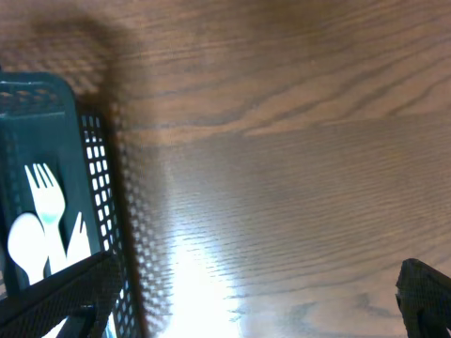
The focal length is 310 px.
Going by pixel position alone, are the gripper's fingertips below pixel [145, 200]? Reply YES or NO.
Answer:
YES.
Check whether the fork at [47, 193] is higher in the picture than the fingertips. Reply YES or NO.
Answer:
YES.
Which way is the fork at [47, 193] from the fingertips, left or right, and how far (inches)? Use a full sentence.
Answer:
The lateral move that lines the hand up with the fork at [47, 193] is 7 in to the left.
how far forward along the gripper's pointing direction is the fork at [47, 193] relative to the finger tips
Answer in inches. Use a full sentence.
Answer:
Ignoring sideways offset, the fork at [47, 193] is ahead of the fingertips along the tool axis by 6 in.
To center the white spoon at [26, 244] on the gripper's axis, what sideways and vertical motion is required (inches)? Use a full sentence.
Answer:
The gripper should go 8 in to the left and 4 in down.
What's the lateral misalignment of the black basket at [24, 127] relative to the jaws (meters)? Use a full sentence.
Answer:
With respect to the gripper tips, the lateral displacement of the black basket at [24, 127] is 0.21 m to the left.
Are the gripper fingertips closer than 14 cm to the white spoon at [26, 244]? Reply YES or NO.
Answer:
NO
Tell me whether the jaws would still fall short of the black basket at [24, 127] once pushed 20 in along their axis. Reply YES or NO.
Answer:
NO
